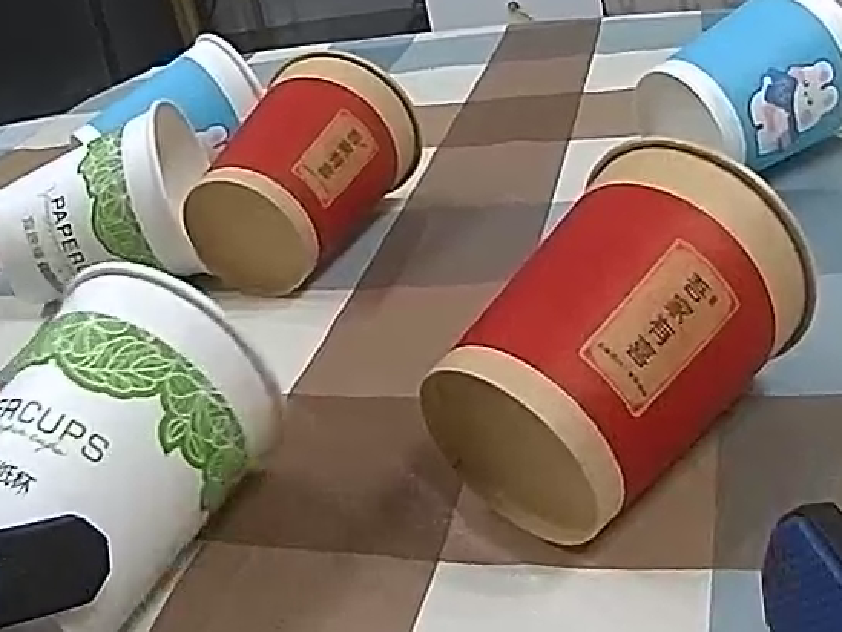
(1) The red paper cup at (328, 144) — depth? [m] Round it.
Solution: 0.35 m.
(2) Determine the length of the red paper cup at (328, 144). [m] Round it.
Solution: 0.10 m.
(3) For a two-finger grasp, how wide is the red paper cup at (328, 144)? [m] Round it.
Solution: 0.06 m.
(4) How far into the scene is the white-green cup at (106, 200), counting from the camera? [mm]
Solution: 352 mm.
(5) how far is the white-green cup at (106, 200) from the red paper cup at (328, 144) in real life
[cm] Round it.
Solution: 9 cm.
